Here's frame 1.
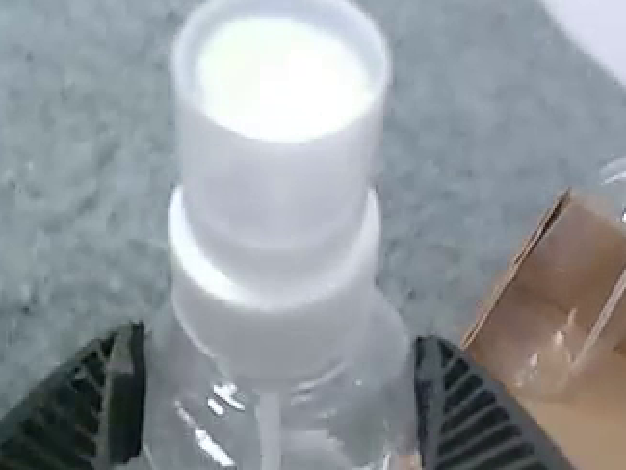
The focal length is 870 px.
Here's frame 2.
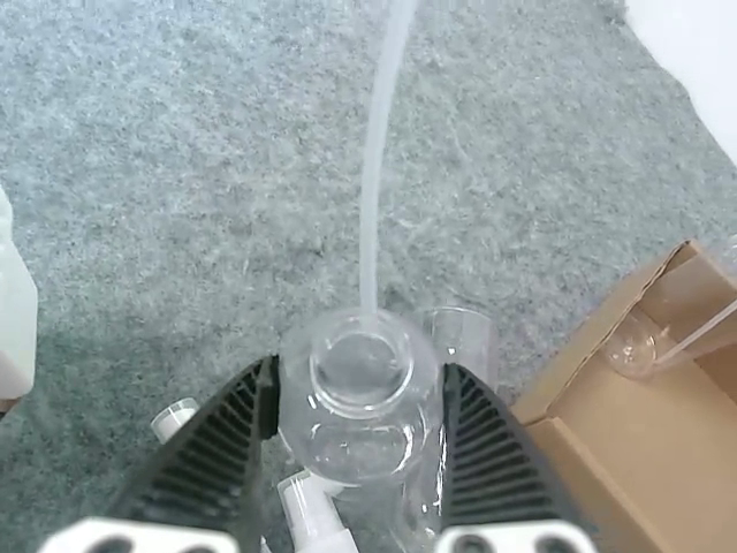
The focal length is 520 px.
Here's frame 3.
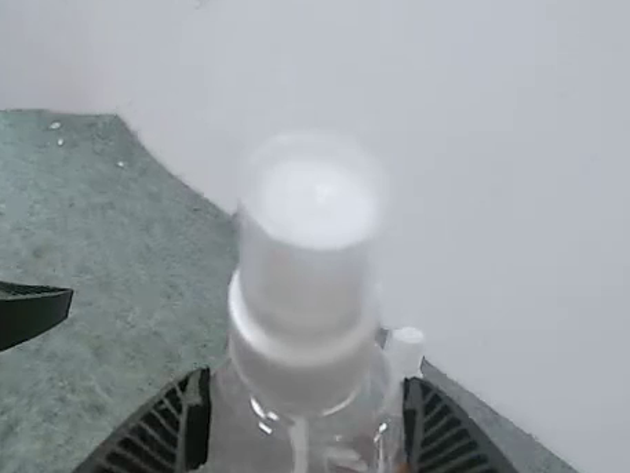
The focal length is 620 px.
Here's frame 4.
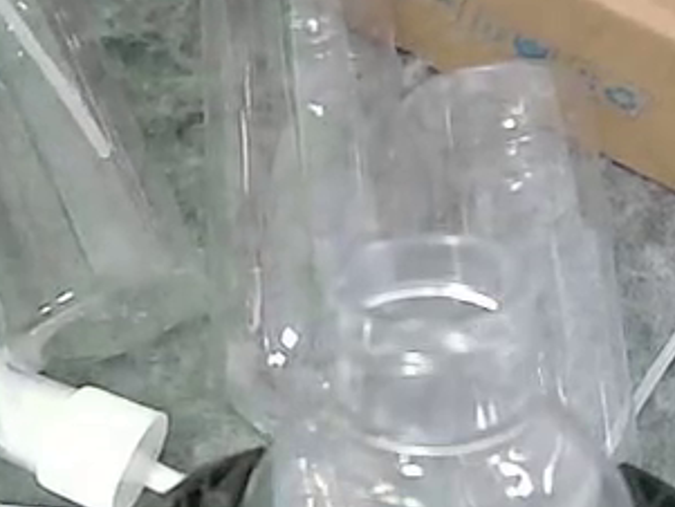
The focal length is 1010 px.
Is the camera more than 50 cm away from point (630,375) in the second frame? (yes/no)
No.

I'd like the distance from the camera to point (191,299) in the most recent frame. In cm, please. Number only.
22.7

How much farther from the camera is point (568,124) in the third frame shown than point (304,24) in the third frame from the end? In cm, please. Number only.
20.6

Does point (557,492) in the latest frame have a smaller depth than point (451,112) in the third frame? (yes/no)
Yes.

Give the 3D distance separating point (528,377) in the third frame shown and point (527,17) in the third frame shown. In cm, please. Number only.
32.9

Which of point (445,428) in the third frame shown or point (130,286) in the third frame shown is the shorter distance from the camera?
point (445,428) in the third frame shown

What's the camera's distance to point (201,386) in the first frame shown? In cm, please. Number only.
12.1

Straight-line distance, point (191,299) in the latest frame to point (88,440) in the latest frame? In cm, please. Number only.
4.4

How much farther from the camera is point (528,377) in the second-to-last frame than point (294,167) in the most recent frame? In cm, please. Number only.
39.5

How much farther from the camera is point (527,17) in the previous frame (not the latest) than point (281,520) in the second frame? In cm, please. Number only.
31.2

